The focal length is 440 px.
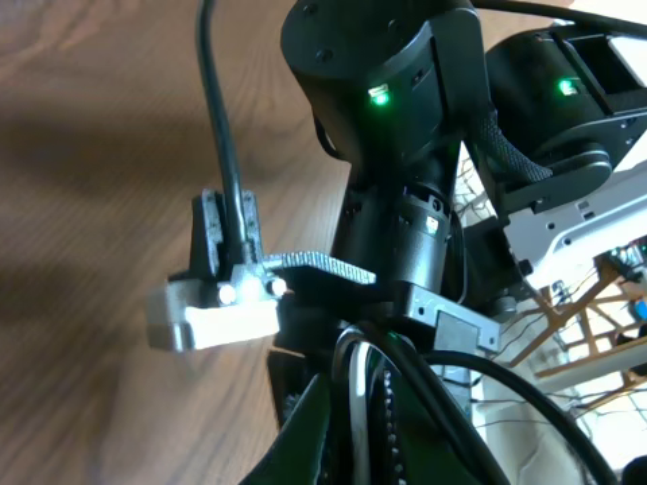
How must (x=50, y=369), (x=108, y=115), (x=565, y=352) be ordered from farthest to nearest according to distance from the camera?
(x=565, y=352)
(x=108, y=115)
(x=50, y=369)

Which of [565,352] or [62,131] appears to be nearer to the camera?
[62,131]

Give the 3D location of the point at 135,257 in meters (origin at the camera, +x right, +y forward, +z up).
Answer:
(-0.143, 0.348, -0.012)

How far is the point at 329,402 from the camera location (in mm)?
79

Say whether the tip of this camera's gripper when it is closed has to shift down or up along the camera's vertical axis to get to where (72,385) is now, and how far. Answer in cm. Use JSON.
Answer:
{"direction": "down", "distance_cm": 5.3}

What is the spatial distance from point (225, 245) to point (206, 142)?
33.9 centimetres

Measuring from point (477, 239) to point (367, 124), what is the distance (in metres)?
0.25

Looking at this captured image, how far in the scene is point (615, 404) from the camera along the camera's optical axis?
2.88 m

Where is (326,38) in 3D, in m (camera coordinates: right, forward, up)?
(0.001, 0.153, 0.071)

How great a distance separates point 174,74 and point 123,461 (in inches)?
14.98

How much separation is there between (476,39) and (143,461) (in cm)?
29.5

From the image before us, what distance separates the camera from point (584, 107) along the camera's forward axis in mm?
186

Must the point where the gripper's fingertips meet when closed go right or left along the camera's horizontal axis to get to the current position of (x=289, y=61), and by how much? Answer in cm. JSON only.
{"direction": "left", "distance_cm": 1.9}

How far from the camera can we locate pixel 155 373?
0.31 m

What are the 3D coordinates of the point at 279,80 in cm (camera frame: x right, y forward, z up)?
(-6.0, 61.9, 22.7)

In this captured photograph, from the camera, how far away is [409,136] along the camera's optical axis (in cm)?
17.3

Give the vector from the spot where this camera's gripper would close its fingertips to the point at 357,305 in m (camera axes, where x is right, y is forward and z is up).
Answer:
(0.007, 0.081, 0.009)

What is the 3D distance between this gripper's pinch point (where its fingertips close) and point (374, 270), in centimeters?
9.7

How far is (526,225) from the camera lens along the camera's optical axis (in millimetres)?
355

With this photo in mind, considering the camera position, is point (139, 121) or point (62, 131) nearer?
point (62, 131)

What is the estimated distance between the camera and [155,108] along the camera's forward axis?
1.451 feet

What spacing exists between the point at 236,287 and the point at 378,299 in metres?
0.05

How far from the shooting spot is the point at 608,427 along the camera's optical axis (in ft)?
8.70

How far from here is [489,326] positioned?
181 mm

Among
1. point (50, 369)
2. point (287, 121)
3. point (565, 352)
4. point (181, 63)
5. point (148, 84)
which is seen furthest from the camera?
point (565, 352)

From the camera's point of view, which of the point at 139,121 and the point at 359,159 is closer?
the point at 359,159

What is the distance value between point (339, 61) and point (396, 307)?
0.289 feet
